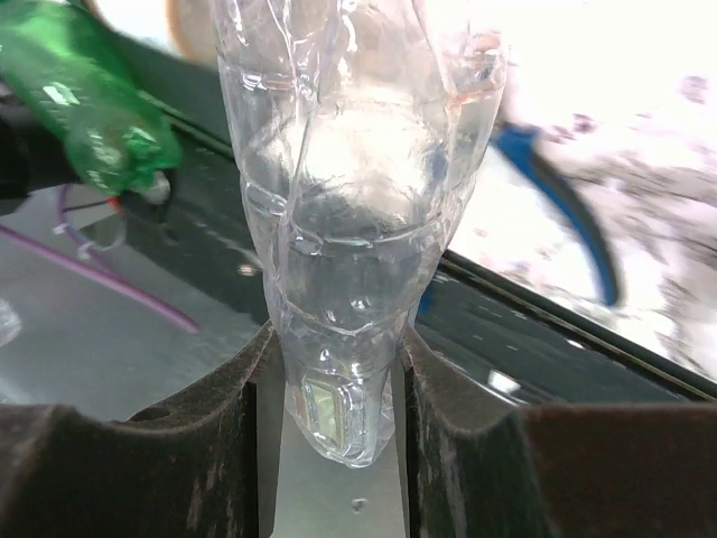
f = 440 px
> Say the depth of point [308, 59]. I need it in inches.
5.6 in
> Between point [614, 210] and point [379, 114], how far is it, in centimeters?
14.8 cm
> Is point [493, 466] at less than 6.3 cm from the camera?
yes
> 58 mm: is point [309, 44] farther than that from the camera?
yes
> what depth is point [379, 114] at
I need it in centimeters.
14.3 cm
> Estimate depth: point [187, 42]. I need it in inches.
8.1 in
